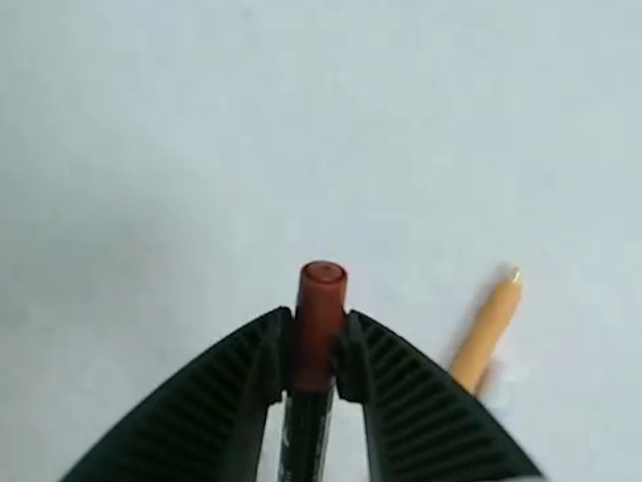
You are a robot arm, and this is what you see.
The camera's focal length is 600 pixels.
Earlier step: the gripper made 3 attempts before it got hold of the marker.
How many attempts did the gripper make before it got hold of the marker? The gripper made 3 attempts before it got hold of the marker.
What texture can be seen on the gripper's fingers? Parallel ridges
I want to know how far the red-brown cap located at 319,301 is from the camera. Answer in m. 0.128
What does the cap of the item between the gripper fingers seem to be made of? Plastic
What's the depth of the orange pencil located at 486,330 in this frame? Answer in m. 0.223
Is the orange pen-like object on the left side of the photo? No, it's on the right.
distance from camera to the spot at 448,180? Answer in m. 0.221
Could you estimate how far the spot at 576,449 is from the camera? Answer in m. 0.232
